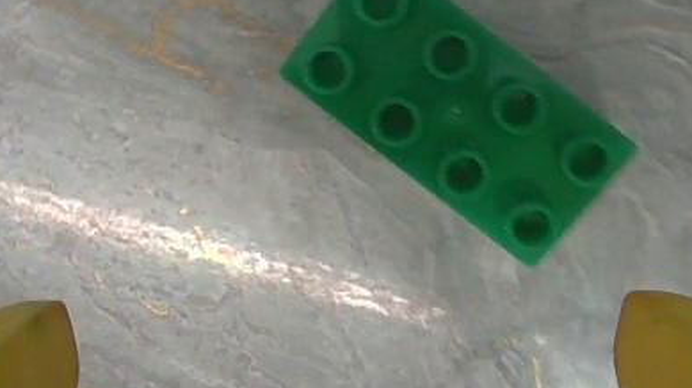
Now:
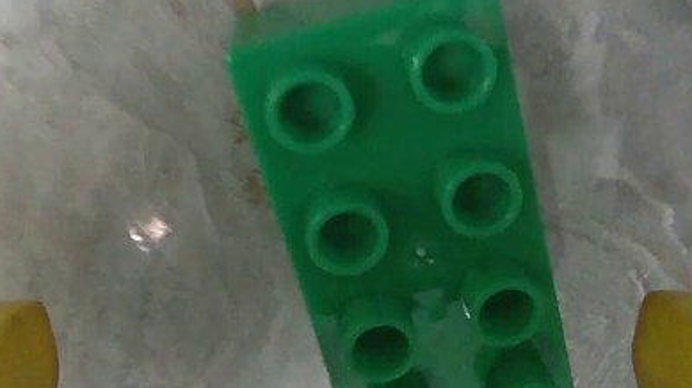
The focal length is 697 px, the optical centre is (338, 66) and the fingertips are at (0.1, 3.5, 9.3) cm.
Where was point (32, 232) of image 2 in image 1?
[276, 248]
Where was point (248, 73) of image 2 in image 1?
[293, 74]
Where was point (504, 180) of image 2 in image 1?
[456, 37]
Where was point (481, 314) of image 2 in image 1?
[506, 120]
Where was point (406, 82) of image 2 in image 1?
[361, 22]
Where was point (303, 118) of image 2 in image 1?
[331, 76]
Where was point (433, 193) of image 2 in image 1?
[426, 70]
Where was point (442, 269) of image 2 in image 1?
[473, 112]
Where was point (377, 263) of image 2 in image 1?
[423, 126]
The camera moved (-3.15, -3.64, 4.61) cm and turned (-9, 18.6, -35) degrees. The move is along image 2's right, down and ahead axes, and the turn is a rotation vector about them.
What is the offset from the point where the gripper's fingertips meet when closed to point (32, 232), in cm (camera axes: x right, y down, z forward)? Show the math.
In image 1: (276, 248)
Lens distortion: small
With the camera's turn undone = (276, 248) rotated by (9, -18.6, 35) degrees = (-21, 9)
Parallax in y = 9 - 232 = -223 px
Pixels from centre = 9 - 66 = -57 px
Depth = (focal length · move down - pixels from centre · move ahead) / parallax = (697 · (-3.64) - (-57) · 4.61) / (-223) = (-2537.08 - (-262.77)) / (-223) = -2274.31 / (-223) = 10.2 cm
Right of the camera = (x - centre x) · depth / focal length = (32 - 338) · 10.2 / 697 = -4.5 cm
Down from the camera = (y - centre y) · depth / focal length = (232 - 66) · 10.2 / 697 = 2.4 cm
From the fingertips = (right, down, depth) - fingertips = (-4.5, 2.4, 10.2) - (0.1, 3.5, 9.3) = (-4.6, -1.1, 0.9) cm
Between the fingers? maybe
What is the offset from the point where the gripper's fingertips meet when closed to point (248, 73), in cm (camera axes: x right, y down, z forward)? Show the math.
In image 1: (293, 74)
Lens distortion: small
With the camera's turn undone = (293, 74) rotated by (9, -18.6, 35) degrees = (103, -135)
Parallax in y = -135 - 73 = -208 px
Pixels from centre = -135 - 66 = -201 px
Depth = (focal length · move down - pixels from centre · move ahead) / parallax = (697 · (-3.64) - (-201) · 4.61) / (-208) = (-2537.08 - (-926.61)) / (-208) = -1610.47 / (-208) = 7.7 cm
Right of the camera = (x - centre x) · depth / focal length = (248 - 338) · 7.7 / 697 = -1.0 cm
Down from the camera = (y - centre y) · depth / focal length = (73 - 66) · 7.7 / 697 = 0.1 cm
From the fingertips = (right, down, depth) - fingertips = (-1.0, 0.1, 7.7) - (0.1, 3.5, 9.3) = (-1.1, -3.4, -1.6) cm
Between the fingers? no
